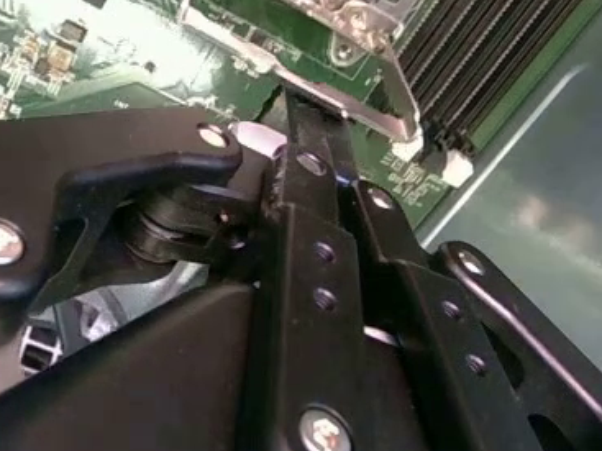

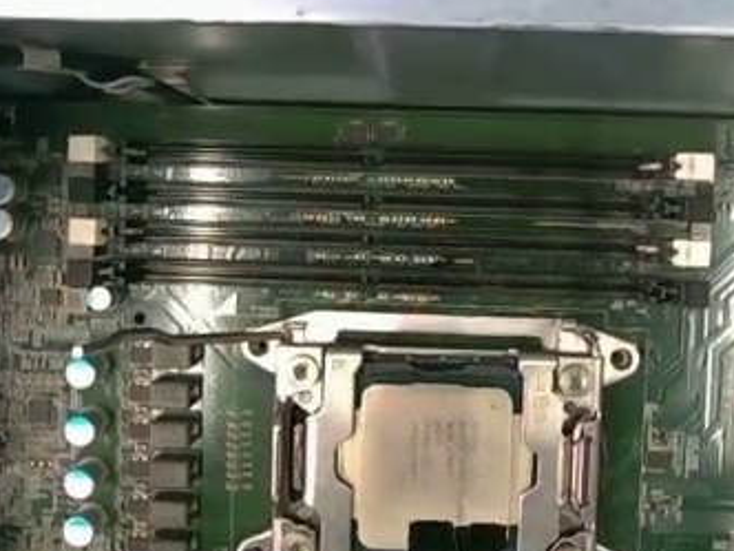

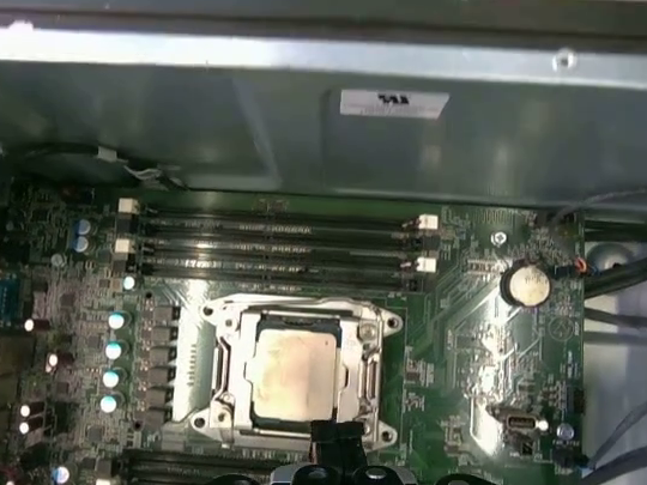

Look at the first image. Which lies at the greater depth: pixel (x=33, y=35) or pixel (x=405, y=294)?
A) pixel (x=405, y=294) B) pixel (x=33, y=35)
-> B
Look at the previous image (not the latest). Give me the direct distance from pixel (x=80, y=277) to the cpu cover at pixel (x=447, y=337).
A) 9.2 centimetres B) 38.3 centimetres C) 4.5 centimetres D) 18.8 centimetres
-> A
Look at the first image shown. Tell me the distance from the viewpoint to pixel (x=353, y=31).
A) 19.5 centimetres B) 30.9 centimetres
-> A
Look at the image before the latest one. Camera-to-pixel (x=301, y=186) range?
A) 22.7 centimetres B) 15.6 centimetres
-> A
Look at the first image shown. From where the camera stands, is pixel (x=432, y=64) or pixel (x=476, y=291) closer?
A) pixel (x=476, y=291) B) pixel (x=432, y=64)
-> A
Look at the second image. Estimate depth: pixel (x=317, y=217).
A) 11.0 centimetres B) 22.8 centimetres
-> B
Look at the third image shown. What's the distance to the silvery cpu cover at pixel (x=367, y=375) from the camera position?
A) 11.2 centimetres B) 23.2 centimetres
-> B
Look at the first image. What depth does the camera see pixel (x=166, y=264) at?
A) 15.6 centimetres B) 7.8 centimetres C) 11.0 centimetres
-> C
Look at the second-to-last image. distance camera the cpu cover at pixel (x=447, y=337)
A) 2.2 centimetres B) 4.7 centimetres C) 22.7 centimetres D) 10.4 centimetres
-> C
